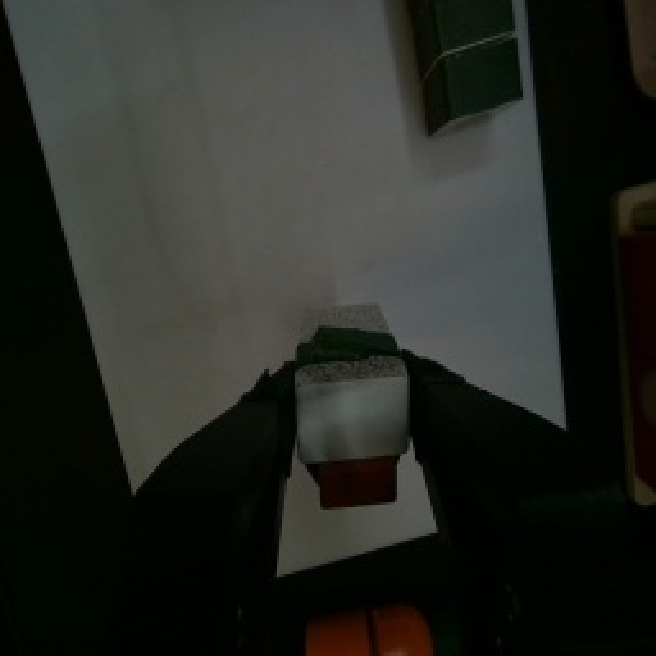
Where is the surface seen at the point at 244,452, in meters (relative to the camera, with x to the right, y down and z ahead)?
(-0.018, 0.020, 0.087)

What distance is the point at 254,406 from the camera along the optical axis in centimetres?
10.8

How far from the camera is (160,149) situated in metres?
0.22

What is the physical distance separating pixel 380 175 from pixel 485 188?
0.06 metres

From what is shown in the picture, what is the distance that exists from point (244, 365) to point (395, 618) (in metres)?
0.15

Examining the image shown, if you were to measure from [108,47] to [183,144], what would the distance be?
0.05 metres

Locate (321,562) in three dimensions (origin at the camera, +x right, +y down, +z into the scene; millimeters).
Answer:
(-5, 115, 261)

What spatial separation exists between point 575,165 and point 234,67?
0.20 metres

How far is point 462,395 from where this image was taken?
0.349 feet

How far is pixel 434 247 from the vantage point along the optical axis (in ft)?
0.76

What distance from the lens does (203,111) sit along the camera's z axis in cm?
22.0

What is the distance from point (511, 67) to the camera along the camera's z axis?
0.18 metres

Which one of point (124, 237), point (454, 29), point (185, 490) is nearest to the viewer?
point (185, 490)

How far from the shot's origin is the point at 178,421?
0.24 meters

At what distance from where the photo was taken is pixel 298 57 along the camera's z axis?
0.22 m

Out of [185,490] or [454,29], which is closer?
[185,490]

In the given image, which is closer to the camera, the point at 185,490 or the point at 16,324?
the point at 185,490

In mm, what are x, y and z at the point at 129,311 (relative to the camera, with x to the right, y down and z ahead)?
(-117, -7, 234)

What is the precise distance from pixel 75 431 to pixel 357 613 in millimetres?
197

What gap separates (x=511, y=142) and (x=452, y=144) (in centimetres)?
3.3

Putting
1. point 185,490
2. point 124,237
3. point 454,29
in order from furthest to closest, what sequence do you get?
point 124,237 → point 454,29 → point 185,490

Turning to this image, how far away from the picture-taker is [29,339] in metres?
0.24
